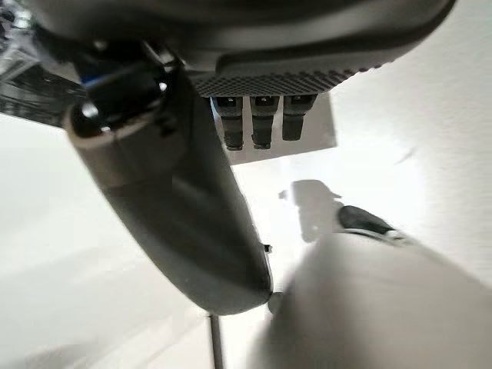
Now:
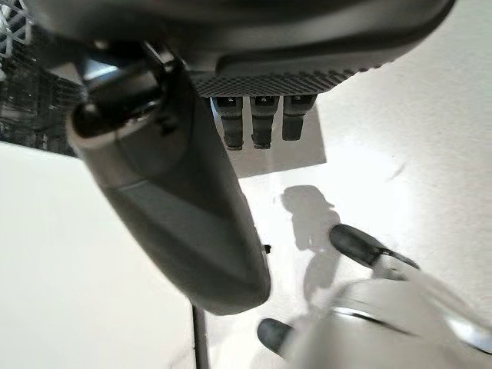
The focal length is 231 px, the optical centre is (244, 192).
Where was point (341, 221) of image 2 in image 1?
[351, 204]
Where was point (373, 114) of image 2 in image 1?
[386, 98]
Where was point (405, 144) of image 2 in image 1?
[416, 128]
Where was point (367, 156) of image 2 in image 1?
[378, 140]
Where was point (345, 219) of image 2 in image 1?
[355, 202]
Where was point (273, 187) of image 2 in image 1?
[284, 172]
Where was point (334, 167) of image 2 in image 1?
[345, 151]
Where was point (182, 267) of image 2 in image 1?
on the gripper
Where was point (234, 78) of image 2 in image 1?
on the gripper
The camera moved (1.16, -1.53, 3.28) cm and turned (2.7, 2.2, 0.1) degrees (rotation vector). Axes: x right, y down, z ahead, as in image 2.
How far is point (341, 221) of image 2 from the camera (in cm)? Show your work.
Same point in image 1: (351, 204)
Lens distortion: small
With the camera's turn undone = (351, 204) rotated by (-2.7, -2.2, -0.1) degrees = (341, 214)
Parallax in y = 214 - 221 = -7 px, too small to triangulate
Depth ≈ 62.7 cm
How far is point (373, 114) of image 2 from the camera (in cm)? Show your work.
Same point in image 1: (386, 98)
Lens distortion: small
With the camera's turn undone = (386, 98) rotated by (-2.7, -2.2, -0.1) degrees = (372, 112)
Parallax in y = 112 - 114 = -2 px, too small to triangulate
Depth ≈ 63.7 cm
